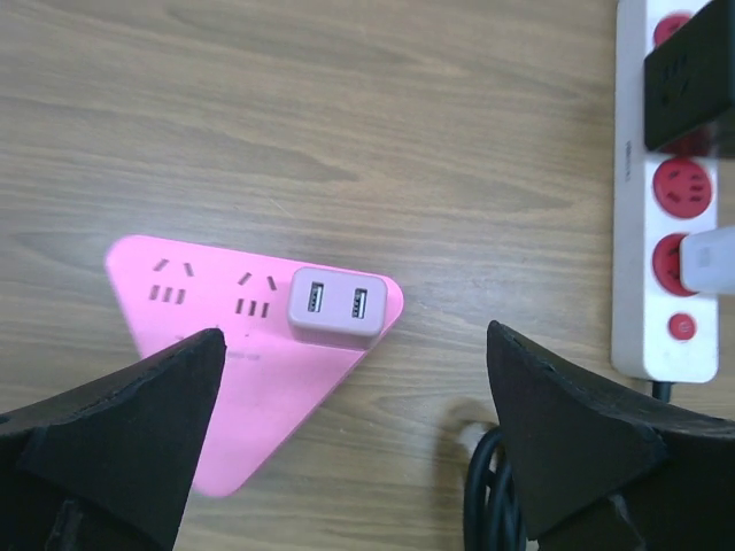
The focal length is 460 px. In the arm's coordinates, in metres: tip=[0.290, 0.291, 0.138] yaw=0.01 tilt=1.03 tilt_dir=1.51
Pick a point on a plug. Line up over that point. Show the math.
Plug: pixel (335, 307)
Where the gripper would land: (347, 339)
Offset right in the image ≈ -0.005 m
Offset up in the image ≈ 0.013 m
Image right, in the arm's axes = (cos(yaw), sin(yaw)) = (cos(0.01), sin(0.01)) = (1.000, 0.010)
Image up, in the arm's axes = (-sin(yaw), cos(yaw)) = (-0.010, 1.000)
Move = offset right · image right + offset up · image up = -0.005 · (1.000, 0.010) + 0.013 · (-0.010, 1.000) = (-0.005, 0.013) m
Goal = tip + move = (0.290, 0.291) + (-0.005, 0.013) = (0.285, 0.304) m
Distance to move = √((-0.005)² + 0.013²) = 0.014 m
Already lined up (within 0.02 m)? 0.014 < 0.02, so yes
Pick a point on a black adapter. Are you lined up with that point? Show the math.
Black adapter: pixel (690, 69)
Where the gripper would land: (347, 339)
Offset right in the image ≈ 0.171 m
Offset up in the image ≈ 0.130 m
Image right, in the arm's axes = (cos(yaw), sin(yaw)) = (cos(0.01), sin(0.01)) = (1.000, 0.010)
Image up, in the arm's axes = (-sin(yaw), cos(yaw)) = (-0.010, 1.000)
Move = offset right · image right + offset up · image up = 0.171 · (1.000, 0.010) + 0.130 · (-0.010, 1.000) = (0.170, 0.132) m
Goal = tip + move = (0.290, 0.291) + (0.170, 0.132) = (0.460, 0.423) m
Distance to move = √(0.170² + 0.132²) = 0.215 m
Lined up (within 0.02 m)? 0.215 ≥ 0.02, so no
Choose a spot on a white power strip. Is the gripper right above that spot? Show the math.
White power strip: pixel (664, 330)
Where the gripper would land: (347, 339)
Offset right in the image ≈ 0.181 m
Offset up in the image ≈ 0.003 m
Image right, in the arm's axes = (cos(yaw), sin(yaw)) = (cos(0.01), sin(0.01)) = (1.000, 0.010)
Image up, in the arm's axes = (-sin(yaw), cos(yaw)) = (-0.010, 1.000)
Move = offset right · image right + offset up · image up = 0.181 · (1.000, 0.010) + 0.003 · (-0.010, 1.000) = (0.181, 0.005) m
Goal = tip + move = (0.290, 0.291) + (0.181, 0.005) = (0.471, 0.296) m
Distance to move = √(0.181² + 0.005²) = 0.181 m
Lined up (within 0.02 m)? 0.181 ≥ 0.02, so no
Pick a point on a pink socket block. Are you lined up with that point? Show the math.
Pink socket block: pixel (177, 289)
Where the gripper would land: (347, 339)
Offset right in the image ≈ -0.080 m
Offset up in the image ≈ 0.025 m
Image right, in the arm's axes = (cos(yaw), sin(yaw)) = (cos(0.01), sin(0.01)) = (1.000, 0.010)
Image up, in the arm's axes = (-sin(yaw), cos(yaw)) = (-0.010, 1.000)
Move = offset right · image right + offset up · image up = -0.080 · (1.000, 0.010) + 0.025 · (-0.010, 1.000) = (-0.080, 0.024) m
Goal = tip + move = (0.290, 0.291) + (-0.080, 0.024) = (0.210, 0.315) m
Distance to move = √((-0.080)² + 0.024²) = 0.084 m
Lined up (within 0.02 m)? 0.084 ≥ 0.02, so no
